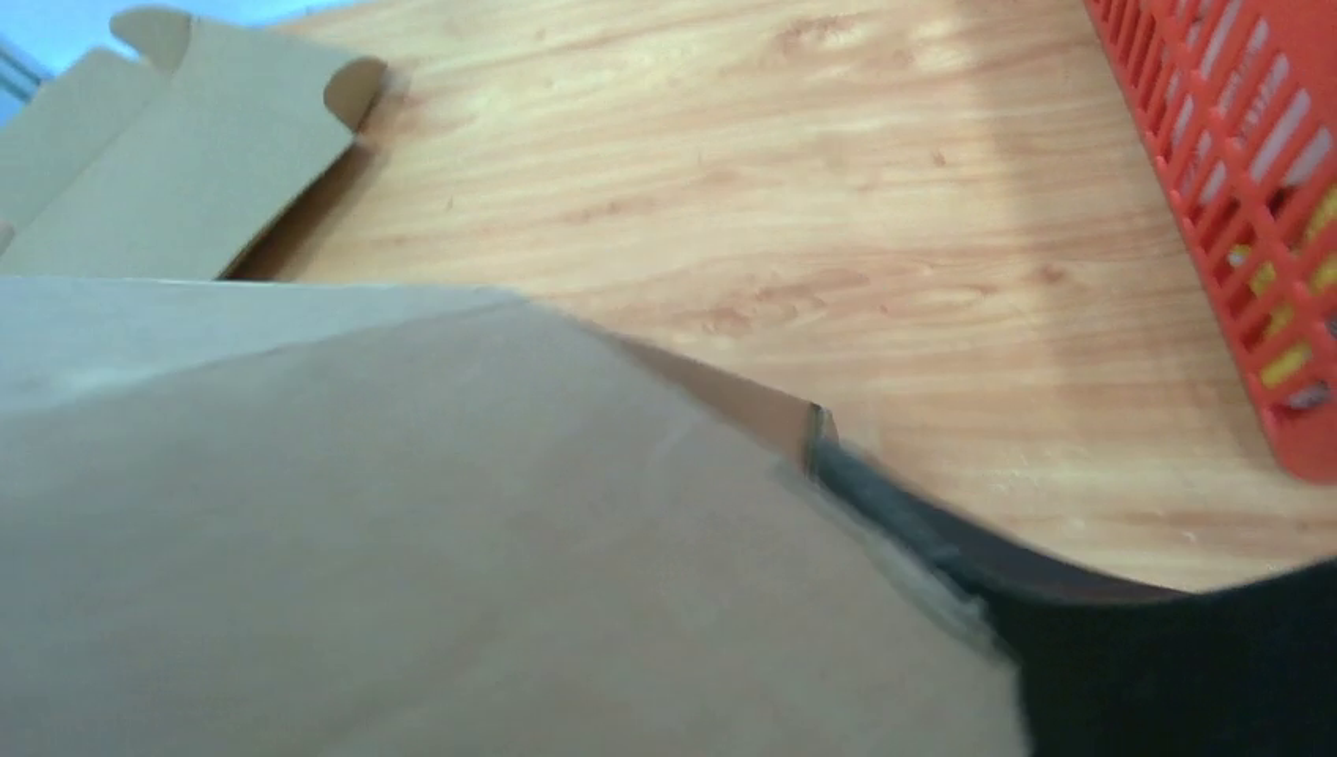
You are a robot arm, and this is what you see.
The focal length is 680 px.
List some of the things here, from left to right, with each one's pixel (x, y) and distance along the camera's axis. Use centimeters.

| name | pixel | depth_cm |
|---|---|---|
| brown cardboard box | [171, 163] | 53.3 |
| red plastic basket | [1232, 103] | 22.6 |

